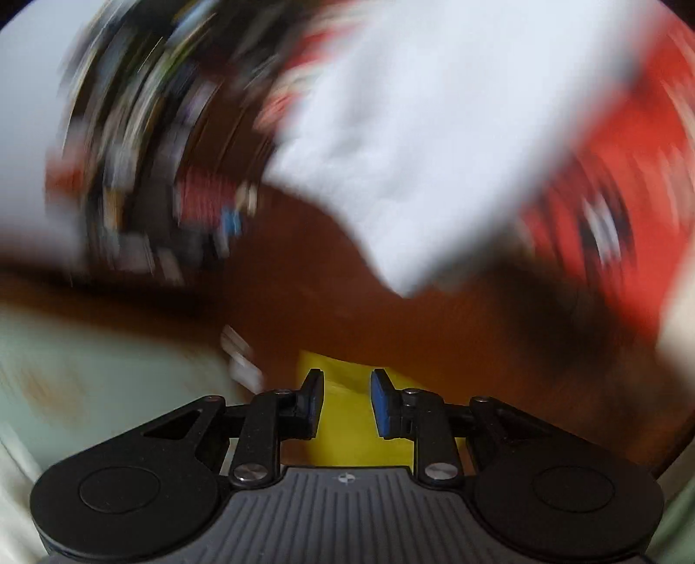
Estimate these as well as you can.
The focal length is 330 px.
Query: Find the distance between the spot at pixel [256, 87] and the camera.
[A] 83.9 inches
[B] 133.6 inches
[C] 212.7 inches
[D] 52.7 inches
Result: [D] 52.7 inches
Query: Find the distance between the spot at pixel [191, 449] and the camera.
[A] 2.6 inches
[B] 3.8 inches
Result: [A] 2.6 inches
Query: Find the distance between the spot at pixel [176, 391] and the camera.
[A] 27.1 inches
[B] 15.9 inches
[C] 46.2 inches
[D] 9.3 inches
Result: [C] 46.2 inches
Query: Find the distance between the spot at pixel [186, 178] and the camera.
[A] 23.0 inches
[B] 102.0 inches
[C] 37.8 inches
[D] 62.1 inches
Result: [D] 62.1 inches
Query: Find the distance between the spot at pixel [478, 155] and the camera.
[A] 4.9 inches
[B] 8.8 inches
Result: [A] 4.9 inches
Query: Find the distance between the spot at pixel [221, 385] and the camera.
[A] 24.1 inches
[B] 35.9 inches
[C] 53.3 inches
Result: [C] 53.3 inches
